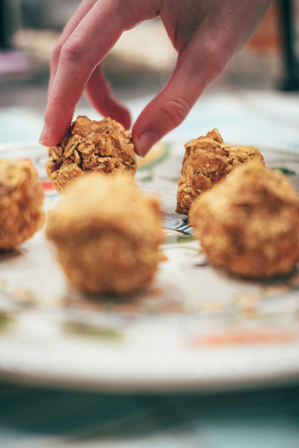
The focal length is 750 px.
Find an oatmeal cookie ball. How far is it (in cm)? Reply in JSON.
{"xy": [106, 234], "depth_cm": 24.8}
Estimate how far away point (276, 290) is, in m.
0.259
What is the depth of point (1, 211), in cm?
28.2
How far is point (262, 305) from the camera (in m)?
0.251
